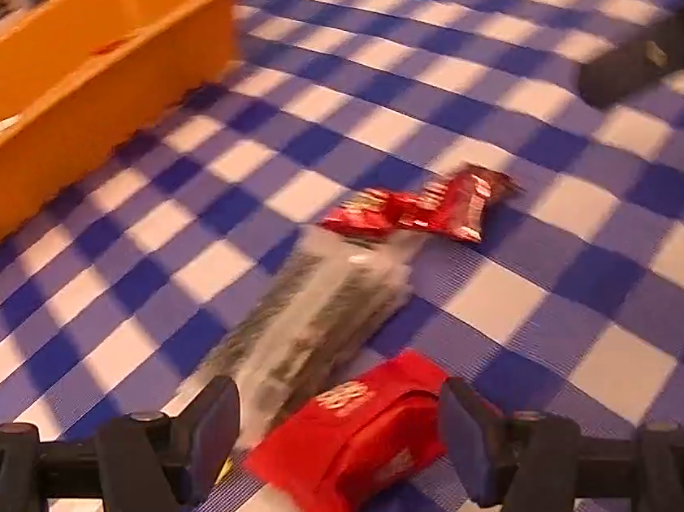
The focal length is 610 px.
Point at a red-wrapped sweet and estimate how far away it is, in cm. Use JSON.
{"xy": [368, 432], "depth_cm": 16.1}
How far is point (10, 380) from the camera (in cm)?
25.3
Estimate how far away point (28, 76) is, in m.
0.449
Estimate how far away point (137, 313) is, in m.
0.260
